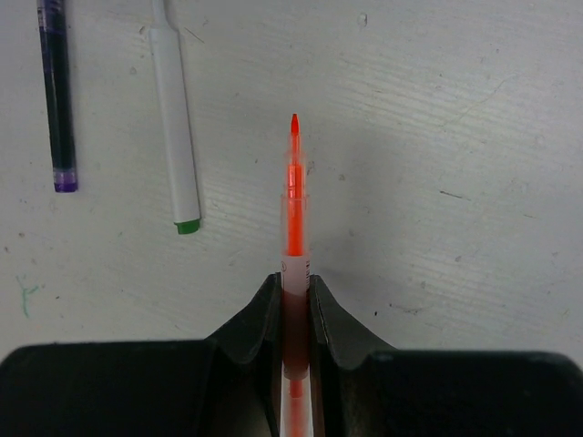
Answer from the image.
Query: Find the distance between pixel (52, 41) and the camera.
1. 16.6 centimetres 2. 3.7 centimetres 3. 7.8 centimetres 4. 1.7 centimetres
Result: 1. 16.6 centimetres
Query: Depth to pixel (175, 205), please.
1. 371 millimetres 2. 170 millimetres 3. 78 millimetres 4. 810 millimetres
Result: 2. 170 millimetres
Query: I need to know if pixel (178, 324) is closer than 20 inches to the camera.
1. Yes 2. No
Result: 1. Yes
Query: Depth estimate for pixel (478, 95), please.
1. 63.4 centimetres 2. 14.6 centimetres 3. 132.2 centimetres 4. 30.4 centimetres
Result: 2. 14.6 centimetres
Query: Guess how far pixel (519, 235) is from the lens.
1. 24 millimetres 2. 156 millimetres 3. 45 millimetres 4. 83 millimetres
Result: 2. 156 millimetres
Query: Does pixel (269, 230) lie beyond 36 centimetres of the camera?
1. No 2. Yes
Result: 1. No
